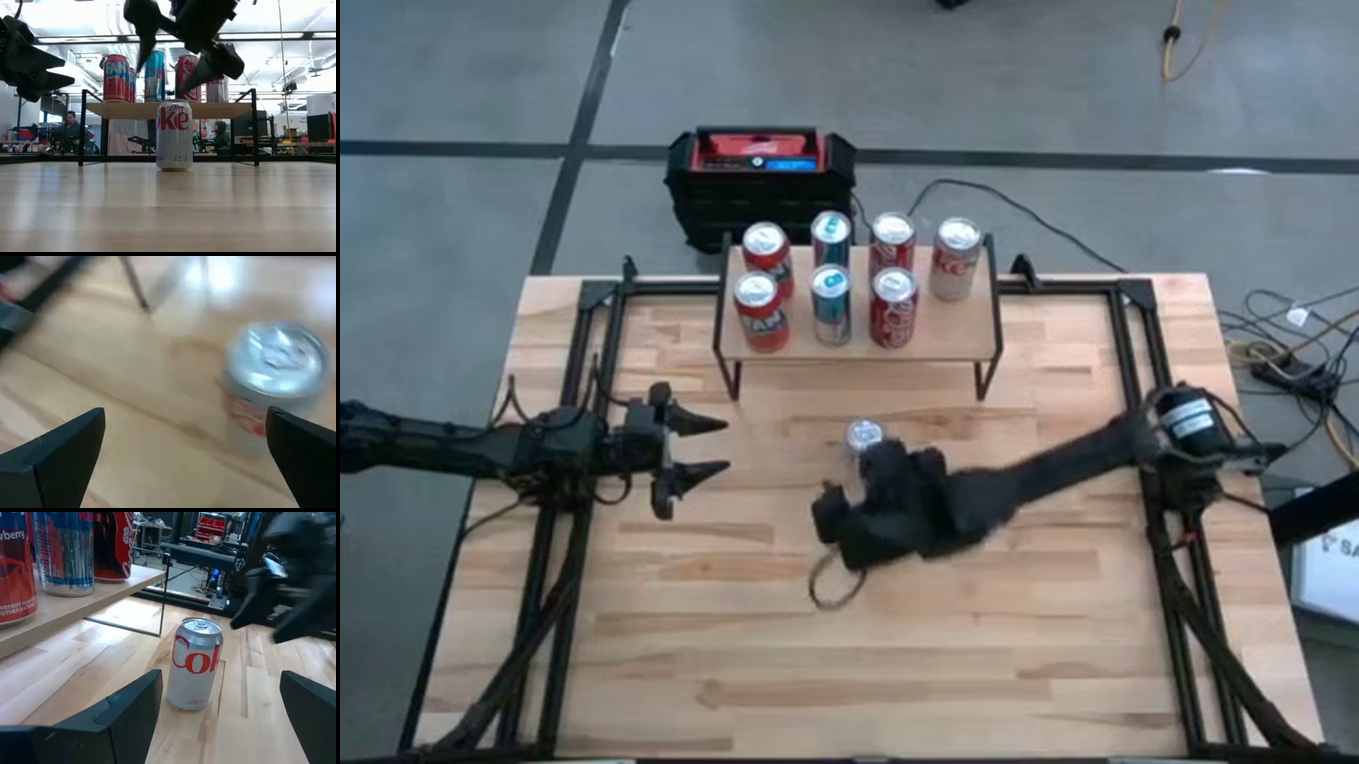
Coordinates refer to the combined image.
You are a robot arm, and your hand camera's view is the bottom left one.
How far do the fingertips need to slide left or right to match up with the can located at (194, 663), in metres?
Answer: left 0.020 metres
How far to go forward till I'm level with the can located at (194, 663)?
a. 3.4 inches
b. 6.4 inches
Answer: b
